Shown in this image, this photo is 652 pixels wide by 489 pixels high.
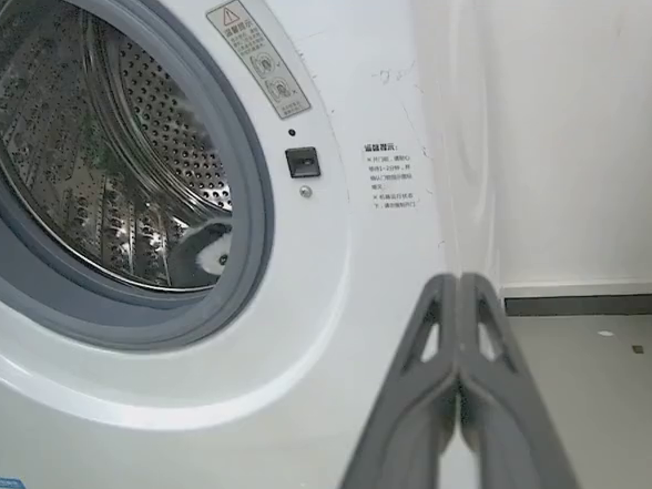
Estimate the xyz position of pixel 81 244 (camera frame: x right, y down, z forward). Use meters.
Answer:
(-0.265, 0.001, 0.672)

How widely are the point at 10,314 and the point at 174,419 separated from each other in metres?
0.186

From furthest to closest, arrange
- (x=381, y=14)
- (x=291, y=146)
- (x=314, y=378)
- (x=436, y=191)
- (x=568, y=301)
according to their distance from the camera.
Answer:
(x=568, y=301) → (x=314, y=378) → (x=291, y=146) → (x=436, y=191) → (x=381, y=14)

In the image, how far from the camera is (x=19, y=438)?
0.656m

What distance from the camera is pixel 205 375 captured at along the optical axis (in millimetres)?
546

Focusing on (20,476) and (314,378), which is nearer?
(314,378)

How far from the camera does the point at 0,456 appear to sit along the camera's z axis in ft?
2.251

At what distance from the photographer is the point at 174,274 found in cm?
68.5

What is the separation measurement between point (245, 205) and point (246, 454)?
25.9cm

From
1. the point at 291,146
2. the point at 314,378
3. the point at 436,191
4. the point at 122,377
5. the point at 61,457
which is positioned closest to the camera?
the point at 436,191

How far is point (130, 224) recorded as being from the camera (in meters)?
0.715

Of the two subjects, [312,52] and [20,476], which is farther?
[20,476]

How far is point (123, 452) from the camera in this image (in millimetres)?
610

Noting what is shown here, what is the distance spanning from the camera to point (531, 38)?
0.753 metres

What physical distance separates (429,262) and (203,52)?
0.212 m

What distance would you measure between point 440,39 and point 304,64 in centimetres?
10.3

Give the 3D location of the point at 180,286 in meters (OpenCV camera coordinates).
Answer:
(-0.161, 0.048, 0.665)

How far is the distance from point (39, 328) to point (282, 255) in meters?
0.283

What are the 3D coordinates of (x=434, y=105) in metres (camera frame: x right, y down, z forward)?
(0.069, -0.091, 0.352)

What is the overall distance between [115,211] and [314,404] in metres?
0.372

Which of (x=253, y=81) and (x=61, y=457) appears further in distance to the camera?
(x=61, y=457)

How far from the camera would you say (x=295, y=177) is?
41.8 cm

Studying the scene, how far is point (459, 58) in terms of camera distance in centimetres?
48.9
